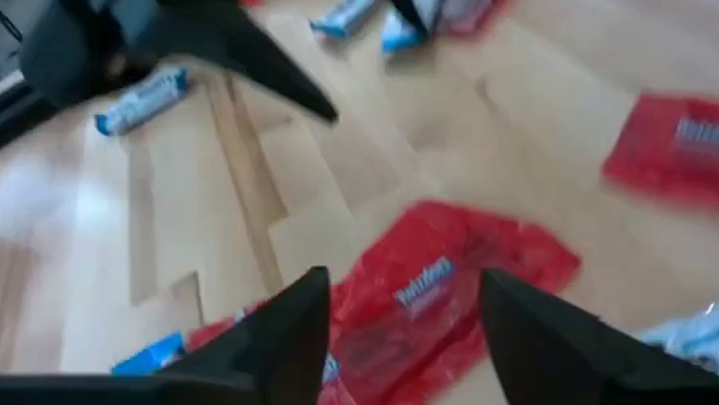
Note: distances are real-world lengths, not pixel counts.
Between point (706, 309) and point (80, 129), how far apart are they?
0.445m

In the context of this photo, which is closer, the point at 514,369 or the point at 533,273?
the point at 514,369

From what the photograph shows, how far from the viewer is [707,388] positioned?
42 millimetres

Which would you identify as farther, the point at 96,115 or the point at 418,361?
the point at 96,115

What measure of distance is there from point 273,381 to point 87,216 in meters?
0.297

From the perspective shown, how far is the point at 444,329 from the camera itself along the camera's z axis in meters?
0.158

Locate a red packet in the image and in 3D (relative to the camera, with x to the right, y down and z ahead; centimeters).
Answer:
(425, 292), at (2.6, 3.5, 16.8)

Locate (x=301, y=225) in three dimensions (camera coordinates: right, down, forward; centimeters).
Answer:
(-2.9, 1.2, 22.1)

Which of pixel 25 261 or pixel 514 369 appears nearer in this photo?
pixel 514 369

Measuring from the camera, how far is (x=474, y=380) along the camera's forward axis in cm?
14.8

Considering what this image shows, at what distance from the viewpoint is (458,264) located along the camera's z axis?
17.1cm

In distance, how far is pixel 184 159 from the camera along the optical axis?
0.295 meters

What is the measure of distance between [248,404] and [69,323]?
247 millimetres

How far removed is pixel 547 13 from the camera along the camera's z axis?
0.796 feet

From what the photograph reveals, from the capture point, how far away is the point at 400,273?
177mm

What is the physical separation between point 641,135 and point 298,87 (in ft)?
0.465

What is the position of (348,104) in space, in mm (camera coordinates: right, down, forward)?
(-7, -59, 263)

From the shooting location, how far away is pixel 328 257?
202mm
